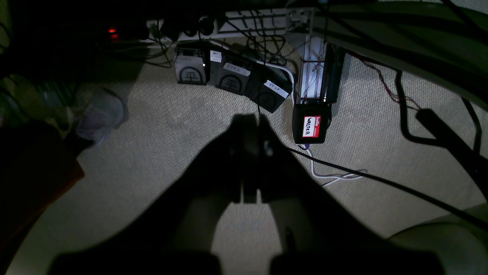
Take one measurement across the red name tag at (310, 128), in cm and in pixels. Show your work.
Real size ≈ 6.7 cm
Opposite edges: (310, 137), (312, 116)
Apparent size = sqrt((312 - 310)^2 + (137 - 116)^2) = 21 px
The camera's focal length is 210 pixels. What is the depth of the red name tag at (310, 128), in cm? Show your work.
Depth = focal length * real size / apparent size = 210 * 6.7 / 21 = 67.0 cm
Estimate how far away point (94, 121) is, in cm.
65.1
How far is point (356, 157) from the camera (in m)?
0.85
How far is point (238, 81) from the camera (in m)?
0.62
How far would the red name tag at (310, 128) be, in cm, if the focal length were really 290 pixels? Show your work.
Depth = focal length * real size / apparent size = 290 * 6.7 / 21 = 92.5 cm
